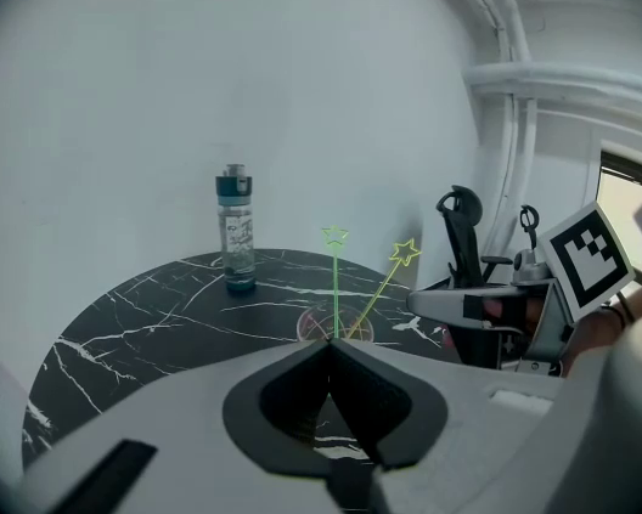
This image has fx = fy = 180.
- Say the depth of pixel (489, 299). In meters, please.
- 0.110 meters
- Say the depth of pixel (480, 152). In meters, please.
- 1.272 meters
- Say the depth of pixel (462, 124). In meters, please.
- 1.022 meters
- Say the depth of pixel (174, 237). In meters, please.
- 0.544 meters
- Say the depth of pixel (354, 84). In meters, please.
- 0.603 meters
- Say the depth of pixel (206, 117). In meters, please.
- 0.445 meters
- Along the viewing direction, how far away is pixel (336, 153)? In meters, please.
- 0.715 meters
